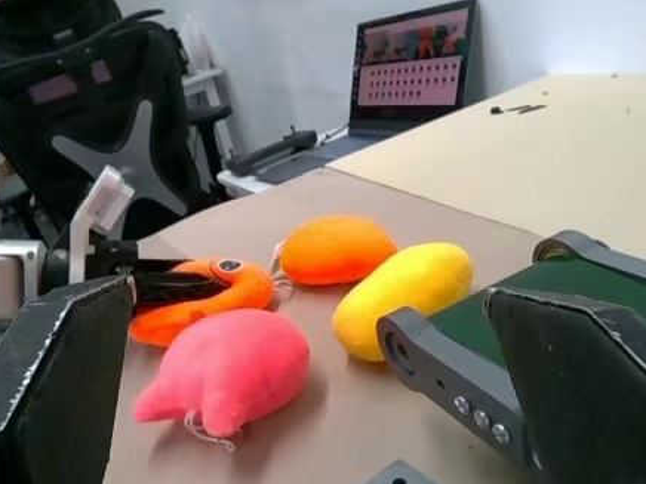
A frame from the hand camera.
**Question:** Estimate depth: the point at (528,447). (in m) Round it.
**Answer:** Estimated at 0.21 meters.

**Question:** Estimate depth: the point at (58,320). (in m) Round it.
**Answer:** Maybe 0.07 meters.

**Question:** Is the point at (308,471) in excess of 0.61 meters from the lens? (Y/N)
**Answer:** N

**Question:** State how much farther from the camera the point at (354,326) is than the point at (571,324). (in m) Round it.
**Answer:** Close to 0.27 meters.

**Question:** Please compare the point at (433,320) and the point at (397,30) and say which is nearer to the camera.
**Answer:** The point at (433,320).

